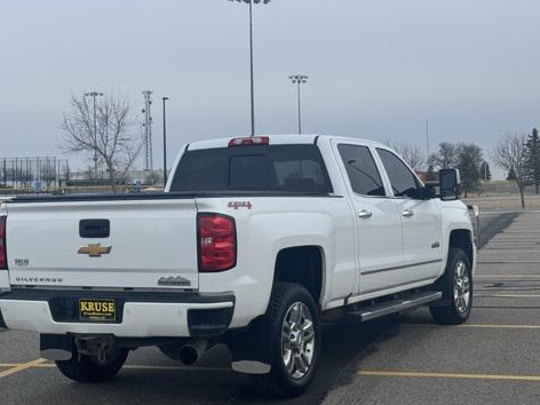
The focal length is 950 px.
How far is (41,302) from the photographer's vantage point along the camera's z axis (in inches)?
264

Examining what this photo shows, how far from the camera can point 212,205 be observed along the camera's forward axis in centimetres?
627

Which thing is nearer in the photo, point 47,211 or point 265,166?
point 47,211

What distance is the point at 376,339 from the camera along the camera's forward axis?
9563 millimetres

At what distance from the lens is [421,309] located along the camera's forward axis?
11725mm

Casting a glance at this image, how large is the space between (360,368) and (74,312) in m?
2.64

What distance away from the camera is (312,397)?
23.1ft

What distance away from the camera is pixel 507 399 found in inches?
270

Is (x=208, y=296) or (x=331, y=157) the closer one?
(x=208, y=296)

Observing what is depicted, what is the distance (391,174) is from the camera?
30.9 ft

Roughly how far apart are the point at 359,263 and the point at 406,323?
2.80 meters

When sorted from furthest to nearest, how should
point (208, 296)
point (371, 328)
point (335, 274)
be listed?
point (371, 328), point (335, 274), point (208, 296)

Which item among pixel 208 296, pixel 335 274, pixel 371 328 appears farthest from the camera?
pixel 371 328

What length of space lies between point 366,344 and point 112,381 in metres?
2.64

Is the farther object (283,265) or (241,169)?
(241,169)

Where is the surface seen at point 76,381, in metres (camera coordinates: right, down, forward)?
(-1.60, 1.47, 7.78)

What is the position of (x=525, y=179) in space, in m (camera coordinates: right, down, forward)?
(17.43, -1.61, 65.22)

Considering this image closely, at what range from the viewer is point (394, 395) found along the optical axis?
705 cm

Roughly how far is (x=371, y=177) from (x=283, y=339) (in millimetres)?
2514

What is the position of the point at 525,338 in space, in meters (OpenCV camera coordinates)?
(2.50, 1.32, 9.39)

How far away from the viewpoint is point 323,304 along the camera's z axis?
7.52 meters

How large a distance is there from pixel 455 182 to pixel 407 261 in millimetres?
1254

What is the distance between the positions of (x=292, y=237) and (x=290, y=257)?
0.41 m
